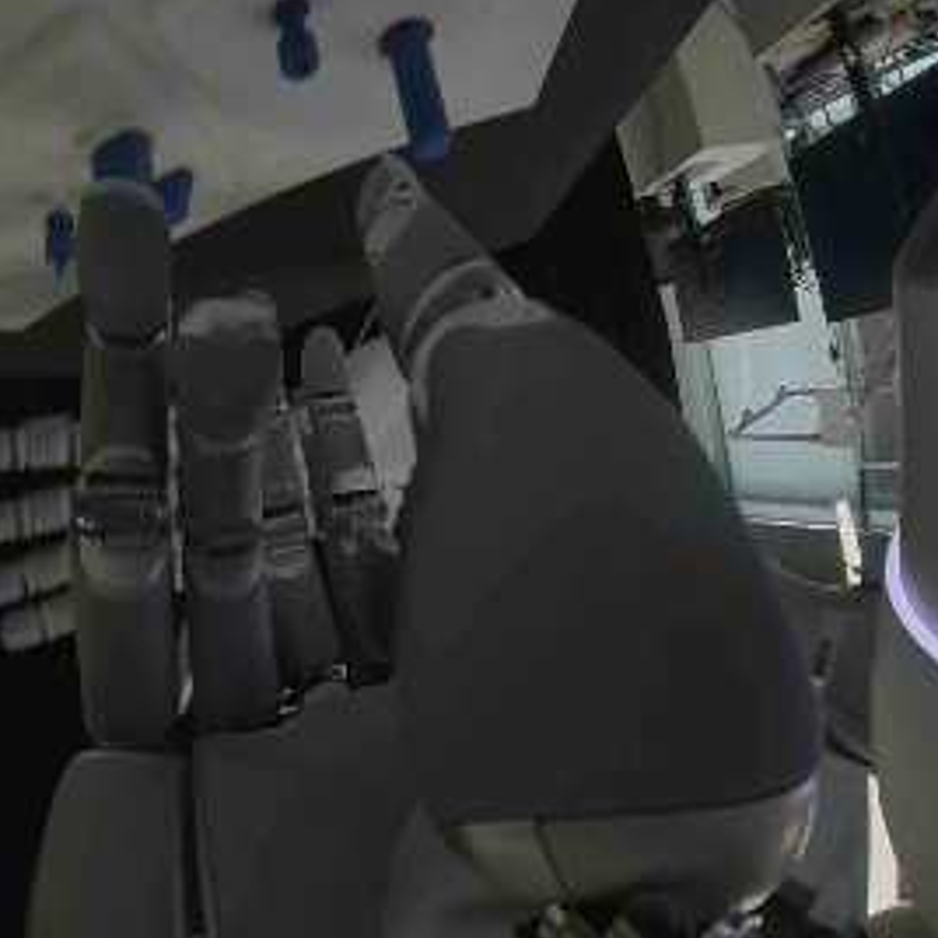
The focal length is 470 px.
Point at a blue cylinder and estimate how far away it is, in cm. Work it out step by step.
Pixel: (407, 47)
Edge pixels: (400, 22), (443, 155)
Apparent span = √((443 − 400)² + (155 − 22)²) = 140 px
True span ≈ 4.7 cm
Distance = focal length × true span / apparent span = 470 × 4.7 / 140 = 15.8 cm
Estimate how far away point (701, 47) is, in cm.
123.6
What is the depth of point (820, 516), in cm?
314.0
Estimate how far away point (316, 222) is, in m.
0.336
